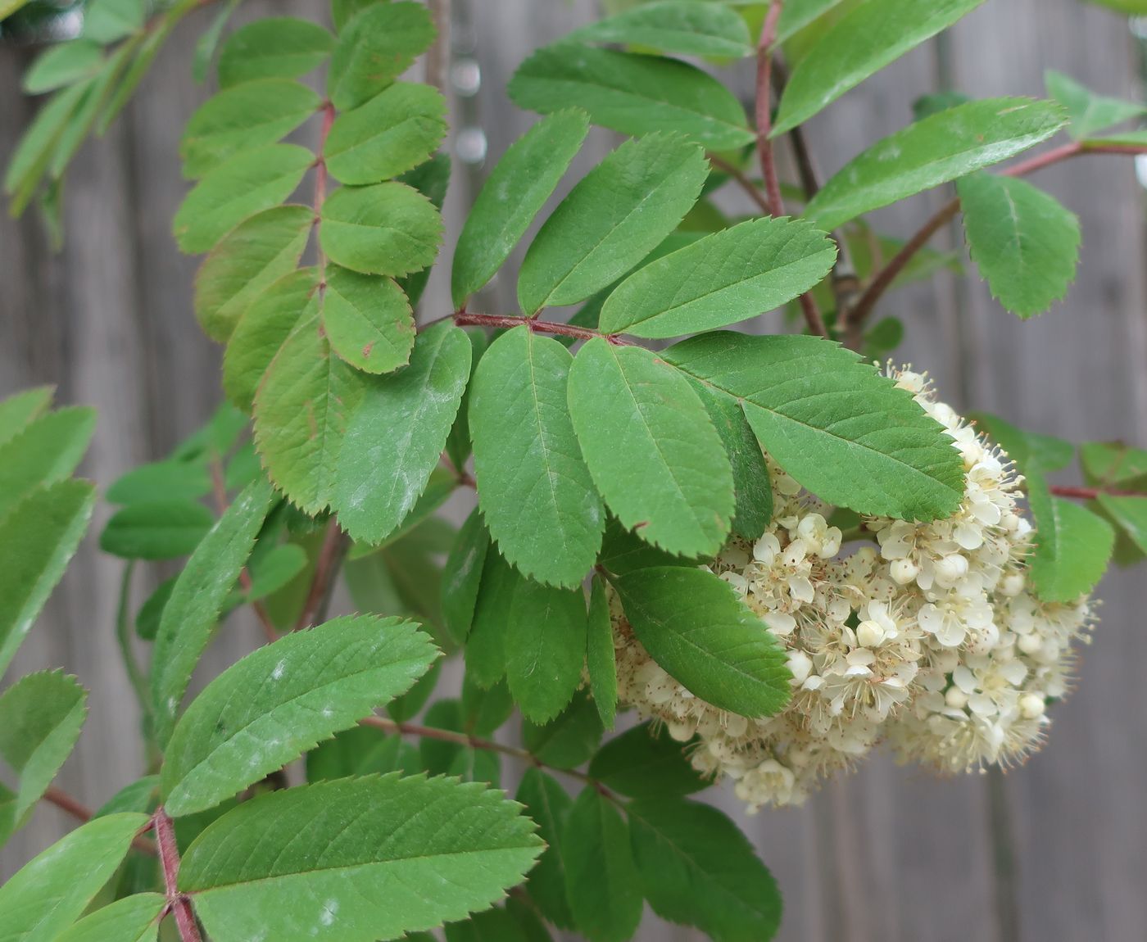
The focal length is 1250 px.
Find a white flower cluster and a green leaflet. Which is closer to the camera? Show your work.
White flower cluster: pixel (882, 636), depth: about 20.9 cm
Green leaflet: pixel (358, 864), depth: about 18.7 cm
Depths: 18.7 < 20.9
Closer to the camera: green leaflet
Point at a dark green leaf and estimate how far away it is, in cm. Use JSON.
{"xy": [651, 447], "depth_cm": 19.0}
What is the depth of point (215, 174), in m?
0.243
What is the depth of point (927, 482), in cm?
19.1
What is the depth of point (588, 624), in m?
0.210
